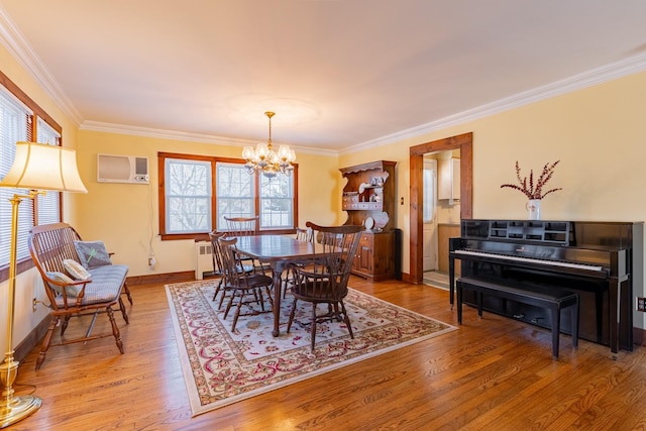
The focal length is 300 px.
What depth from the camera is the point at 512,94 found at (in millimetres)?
3352

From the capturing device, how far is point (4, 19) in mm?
2016

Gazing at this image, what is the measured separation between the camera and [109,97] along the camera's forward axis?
344 cm

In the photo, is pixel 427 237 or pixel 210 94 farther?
pixel 427 237

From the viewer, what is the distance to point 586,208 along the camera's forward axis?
2.91 metres

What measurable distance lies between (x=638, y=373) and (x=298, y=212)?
4983 mm

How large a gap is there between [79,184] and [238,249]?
5.08ft

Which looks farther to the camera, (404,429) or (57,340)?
(57,340)

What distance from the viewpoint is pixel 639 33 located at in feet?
7.23

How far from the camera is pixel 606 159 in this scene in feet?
9.15

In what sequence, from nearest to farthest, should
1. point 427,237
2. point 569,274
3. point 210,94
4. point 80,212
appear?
point 569,274 < point 210,94 < point 80,212 < point 427,237

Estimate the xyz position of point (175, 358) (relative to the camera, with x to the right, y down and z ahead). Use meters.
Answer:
(-1.18, 1.14, 2.40)

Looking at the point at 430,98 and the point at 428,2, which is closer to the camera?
the point at 428,2

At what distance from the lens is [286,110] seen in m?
3.81

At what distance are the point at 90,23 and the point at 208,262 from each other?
12.2 ft

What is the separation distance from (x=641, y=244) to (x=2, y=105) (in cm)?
521

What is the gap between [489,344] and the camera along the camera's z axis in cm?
264

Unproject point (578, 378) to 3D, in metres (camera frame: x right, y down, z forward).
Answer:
(1.80, 1.14, 2.12)

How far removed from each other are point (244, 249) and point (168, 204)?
259cm

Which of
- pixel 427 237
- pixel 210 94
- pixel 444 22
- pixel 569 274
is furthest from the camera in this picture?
pixel 427 237

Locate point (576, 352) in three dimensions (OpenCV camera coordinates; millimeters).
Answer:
(2094, 1132, 2484)

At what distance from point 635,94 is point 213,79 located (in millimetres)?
3812

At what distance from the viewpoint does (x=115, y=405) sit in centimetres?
182
